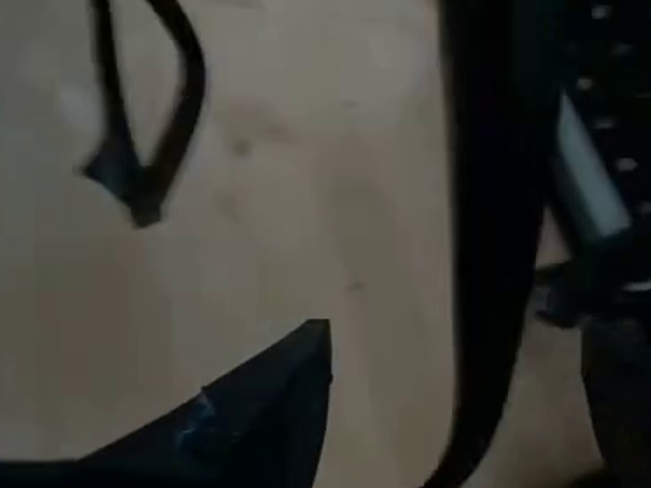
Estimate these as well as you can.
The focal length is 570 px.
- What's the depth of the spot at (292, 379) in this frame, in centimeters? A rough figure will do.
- 8 cm
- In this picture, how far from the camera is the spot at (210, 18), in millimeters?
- 331 mm
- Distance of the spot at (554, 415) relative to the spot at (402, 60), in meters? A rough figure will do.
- 0.25 m
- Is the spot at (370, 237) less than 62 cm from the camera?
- yes
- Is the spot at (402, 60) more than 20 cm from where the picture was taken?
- yes
